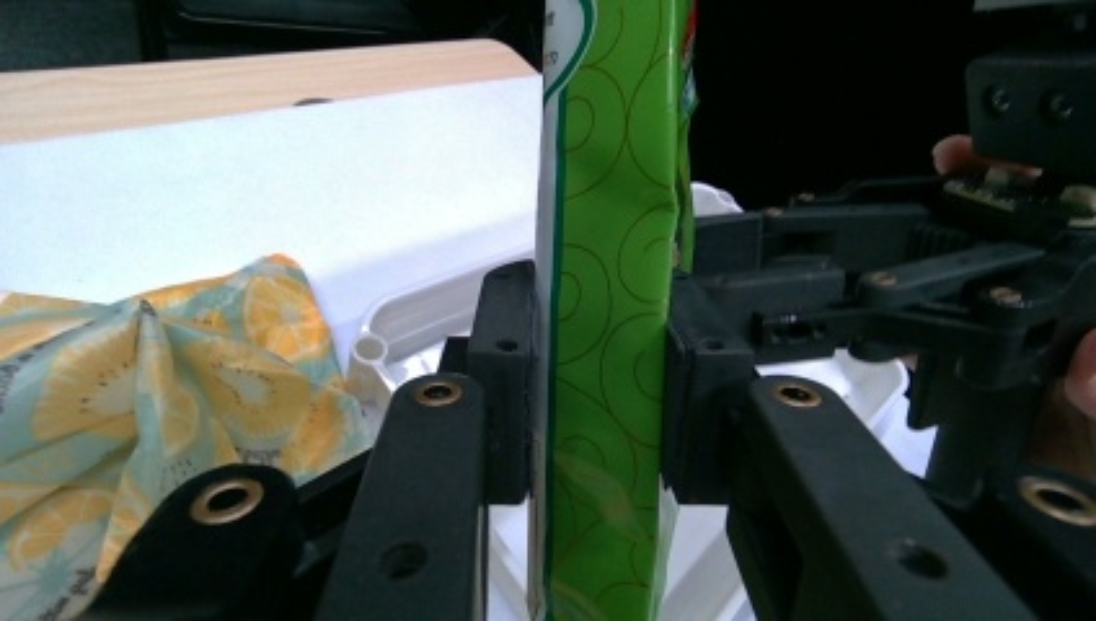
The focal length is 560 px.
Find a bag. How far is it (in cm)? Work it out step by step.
Position in the image: (616, 260)
Endpoints: (539, 308), (669, 311)
Size in the image = √((669 − 539)² + (311 − 308)²) = 130 px
Actual size ≈ 2.0 cm
Distance = focal length × actual size ÷ size in the image = 560 × 2.0 ÷ 130 = 8.6 cm
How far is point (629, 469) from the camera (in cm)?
8.6
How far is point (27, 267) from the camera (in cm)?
26.1
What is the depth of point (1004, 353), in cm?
12.2
